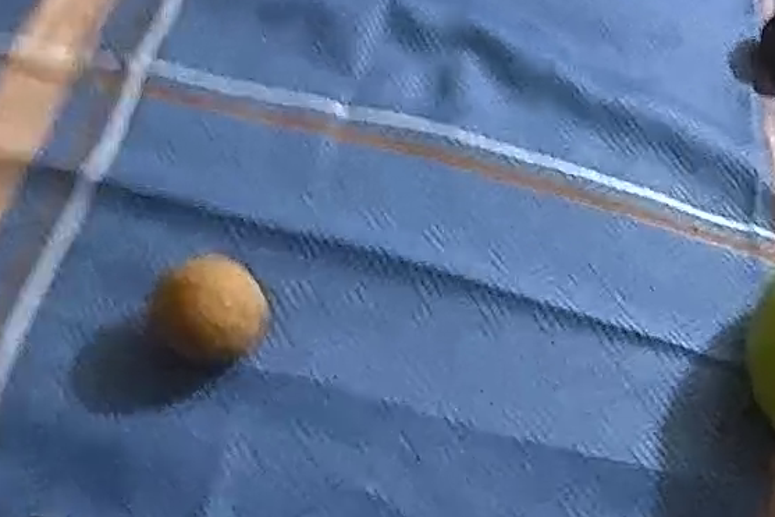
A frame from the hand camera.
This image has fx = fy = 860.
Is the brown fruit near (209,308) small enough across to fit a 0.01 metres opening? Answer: Nope.
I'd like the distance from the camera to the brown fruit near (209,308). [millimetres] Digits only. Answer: 183
